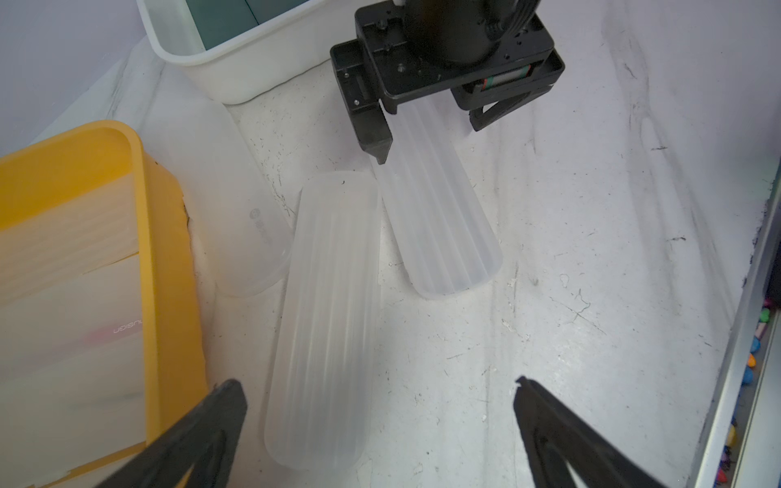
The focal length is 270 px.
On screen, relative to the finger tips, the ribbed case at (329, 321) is higher.
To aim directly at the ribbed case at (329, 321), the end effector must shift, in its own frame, down.
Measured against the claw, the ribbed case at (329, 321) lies left.
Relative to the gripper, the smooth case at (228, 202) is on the left.
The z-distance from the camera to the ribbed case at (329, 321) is 23.1 cm.
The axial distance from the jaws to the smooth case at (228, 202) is 20.3 cm.
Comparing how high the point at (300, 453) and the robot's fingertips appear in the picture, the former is lower.
